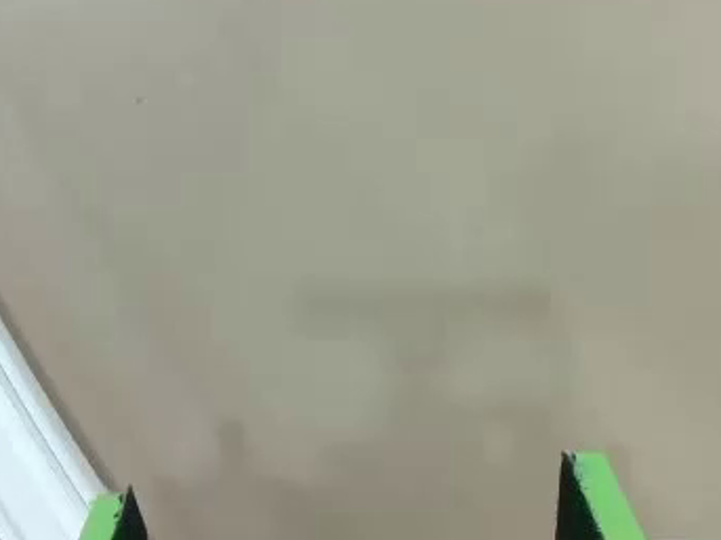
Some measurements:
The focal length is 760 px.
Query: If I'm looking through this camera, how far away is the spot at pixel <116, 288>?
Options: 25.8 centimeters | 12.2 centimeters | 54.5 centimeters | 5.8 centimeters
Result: 25.8 centimeters
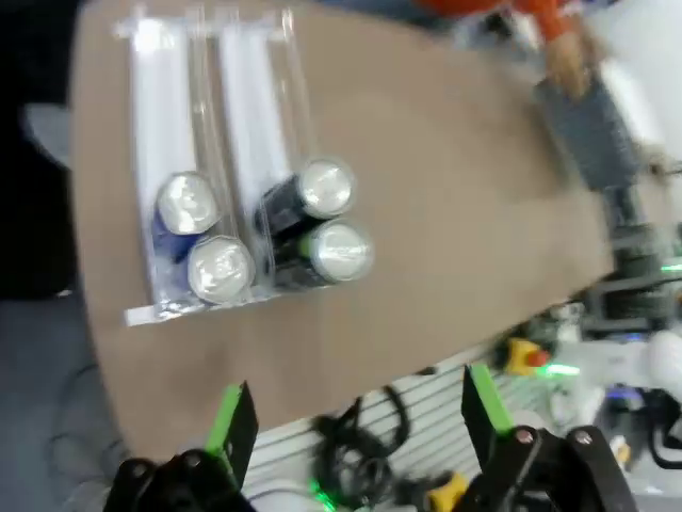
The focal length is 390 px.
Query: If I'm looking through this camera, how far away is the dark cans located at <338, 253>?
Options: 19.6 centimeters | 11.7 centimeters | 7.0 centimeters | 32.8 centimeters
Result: 32.8 centimeters
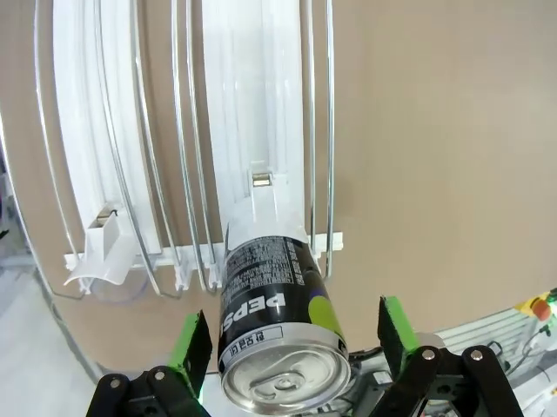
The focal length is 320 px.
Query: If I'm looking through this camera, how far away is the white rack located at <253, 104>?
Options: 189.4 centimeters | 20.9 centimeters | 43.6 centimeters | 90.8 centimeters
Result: 20.9 centimeters
